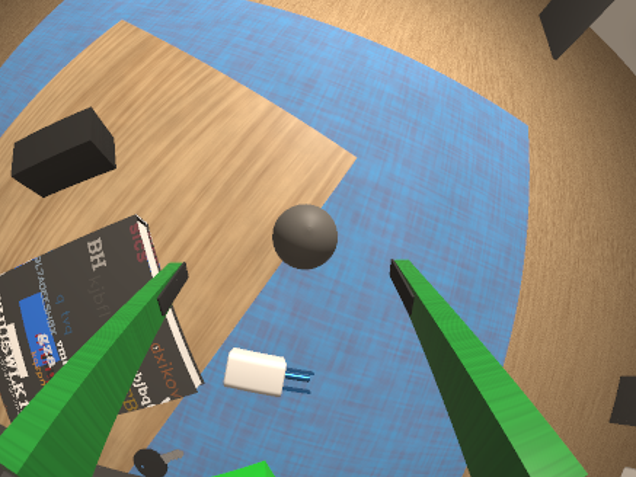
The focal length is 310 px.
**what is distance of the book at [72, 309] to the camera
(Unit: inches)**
Along the camera's viewing axis, the book at [72, 309] is 6.2 in out.

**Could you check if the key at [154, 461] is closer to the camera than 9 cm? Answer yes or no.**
no

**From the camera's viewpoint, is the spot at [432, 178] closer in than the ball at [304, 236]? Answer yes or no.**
no

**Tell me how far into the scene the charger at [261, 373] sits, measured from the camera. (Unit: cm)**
The charger at [261, 373] sits 17.0 cm from the camera.

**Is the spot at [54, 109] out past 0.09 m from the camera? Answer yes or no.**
yes

